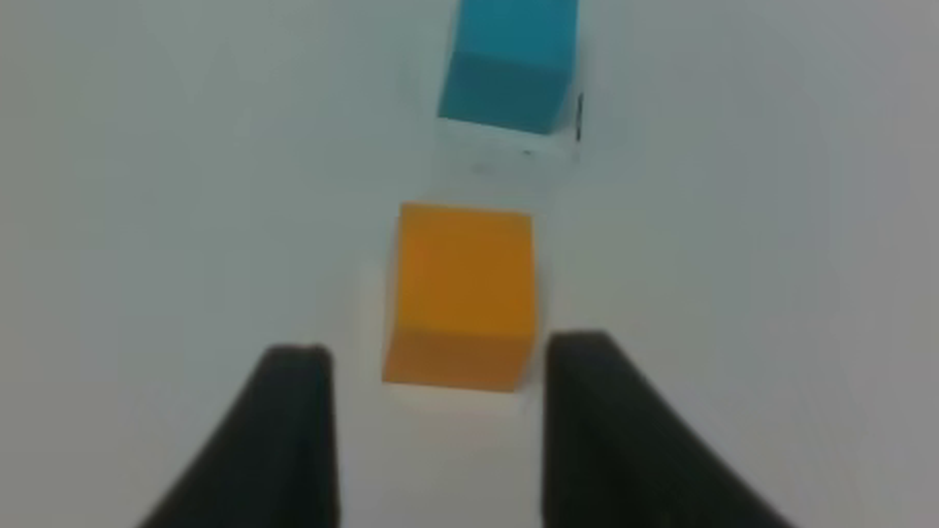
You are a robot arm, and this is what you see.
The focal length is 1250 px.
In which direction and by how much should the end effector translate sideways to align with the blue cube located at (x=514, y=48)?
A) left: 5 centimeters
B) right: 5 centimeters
B) right: 5 centimeters
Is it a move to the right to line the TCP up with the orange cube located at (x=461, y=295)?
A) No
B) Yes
B) Yes
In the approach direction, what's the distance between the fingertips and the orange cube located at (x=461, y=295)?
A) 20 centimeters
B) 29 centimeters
A) 20 centimeters
